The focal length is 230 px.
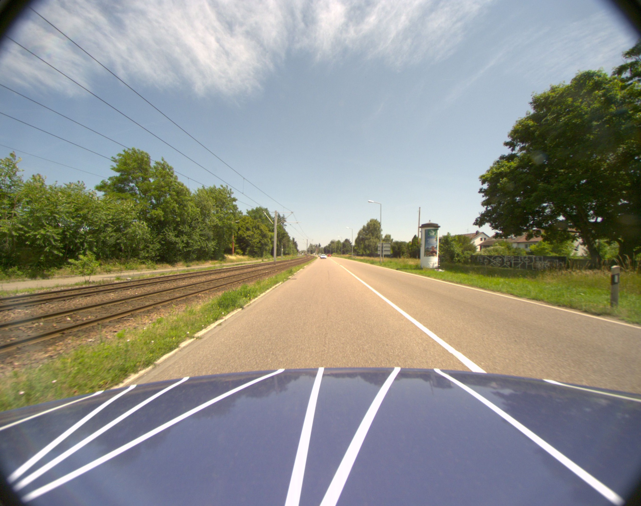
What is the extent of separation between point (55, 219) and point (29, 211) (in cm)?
163

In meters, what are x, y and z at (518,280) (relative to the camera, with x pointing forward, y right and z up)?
(12.48, 10.92, -1.36)

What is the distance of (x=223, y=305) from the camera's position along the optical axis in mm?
6037

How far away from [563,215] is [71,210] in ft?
136

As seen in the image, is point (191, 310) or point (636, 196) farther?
point (636, 196)

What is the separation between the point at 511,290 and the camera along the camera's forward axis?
8732mm

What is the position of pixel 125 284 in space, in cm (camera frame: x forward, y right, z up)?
(1181, -1031, -150)

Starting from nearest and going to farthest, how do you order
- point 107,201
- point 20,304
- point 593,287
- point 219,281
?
point 20,304 < point 593,287 < point 219,281 < point 107,201

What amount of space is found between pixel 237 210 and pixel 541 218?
127ft

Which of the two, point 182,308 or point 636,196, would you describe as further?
point 636,196

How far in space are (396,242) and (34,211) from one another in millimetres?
53852

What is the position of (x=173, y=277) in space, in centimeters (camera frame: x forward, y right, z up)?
(1427, -942, -137)

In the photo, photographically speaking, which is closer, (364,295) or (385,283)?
(364,295)

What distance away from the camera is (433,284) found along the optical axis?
38.2 feet

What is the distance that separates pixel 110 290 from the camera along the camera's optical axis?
10.2 metres

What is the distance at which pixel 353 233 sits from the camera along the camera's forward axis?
60.8 meters

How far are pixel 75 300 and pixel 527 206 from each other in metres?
23.5

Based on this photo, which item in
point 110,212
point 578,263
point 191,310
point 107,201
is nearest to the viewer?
point 191,310

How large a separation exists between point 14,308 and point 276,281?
9438mm

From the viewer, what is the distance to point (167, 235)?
2335 centimetres

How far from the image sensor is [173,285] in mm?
11590

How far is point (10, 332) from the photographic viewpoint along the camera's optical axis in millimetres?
4644

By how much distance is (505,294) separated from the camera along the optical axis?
8.45m
